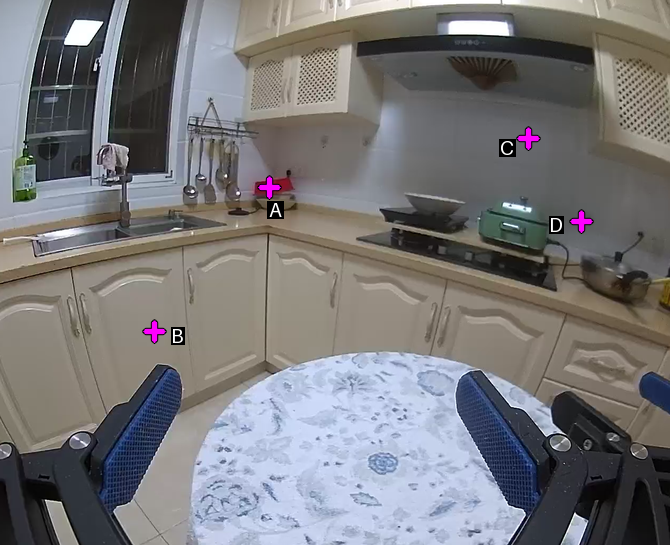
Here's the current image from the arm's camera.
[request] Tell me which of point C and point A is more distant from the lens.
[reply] Point A
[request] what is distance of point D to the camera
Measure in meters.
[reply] 1.14 meters
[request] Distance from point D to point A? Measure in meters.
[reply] 1.62 meters
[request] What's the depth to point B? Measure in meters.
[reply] 1.02 meters
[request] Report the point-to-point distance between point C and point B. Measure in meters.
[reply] 1.73 meters
